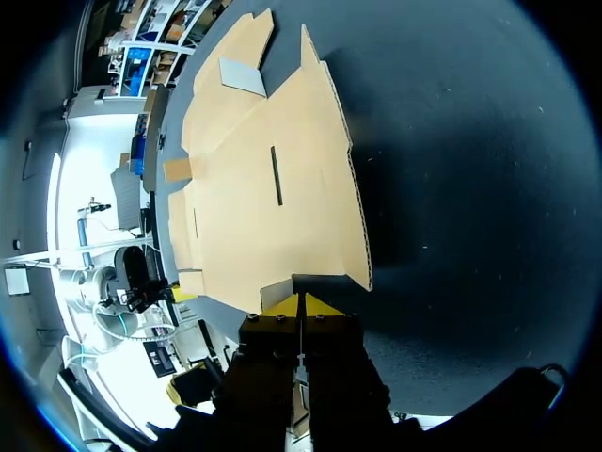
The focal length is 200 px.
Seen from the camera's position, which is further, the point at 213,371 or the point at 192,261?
the point at 213,371

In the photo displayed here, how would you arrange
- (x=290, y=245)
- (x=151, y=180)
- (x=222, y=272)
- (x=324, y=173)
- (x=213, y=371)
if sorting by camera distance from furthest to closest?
(x=213, y=371) → (x=151, y=180) → (x=222, y=272) → (x=290, y=245) → (x=324, y=173)

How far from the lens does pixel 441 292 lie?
69 millimetres

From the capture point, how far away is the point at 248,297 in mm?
170

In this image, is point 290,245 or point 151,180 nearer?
point 290,245

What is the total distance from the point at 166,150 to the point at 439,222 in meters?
0.659

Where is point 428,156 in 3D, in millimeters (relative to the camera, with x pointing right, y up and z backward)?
(54, 30, -69)

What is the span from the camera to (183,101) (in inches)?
13.29

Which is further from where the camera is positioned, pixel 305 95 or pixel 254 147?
pixel 254 147

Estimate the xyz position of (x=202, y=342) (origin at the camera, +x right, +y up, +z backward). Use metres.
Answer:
(-1.760, -2.020, -2.713)

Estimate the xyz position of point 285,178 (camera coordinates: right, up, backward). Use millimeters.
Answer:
(-11, 31, -125)

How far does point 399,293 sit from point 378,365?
0.051m

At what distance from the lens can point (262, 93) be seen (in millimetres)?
132

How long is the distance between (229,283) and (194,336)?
3.445m

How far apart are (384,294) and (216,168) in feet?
0.651

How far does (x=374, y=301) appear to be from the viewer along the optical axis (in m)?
0.093

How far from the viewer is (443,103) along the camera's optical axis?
0.192ft

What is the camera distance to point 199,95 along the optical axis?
9.73 inches

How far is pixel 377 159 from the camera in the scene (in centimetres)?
8.5

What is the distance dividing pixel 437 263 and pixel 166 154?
629 mm

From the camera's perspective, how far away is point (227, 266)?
195 mm

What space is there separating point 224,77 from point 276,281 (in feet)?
0.526

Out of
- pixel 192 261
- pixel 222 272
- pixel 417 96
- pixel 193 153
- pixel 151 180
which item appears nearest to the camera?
pixel 417 96
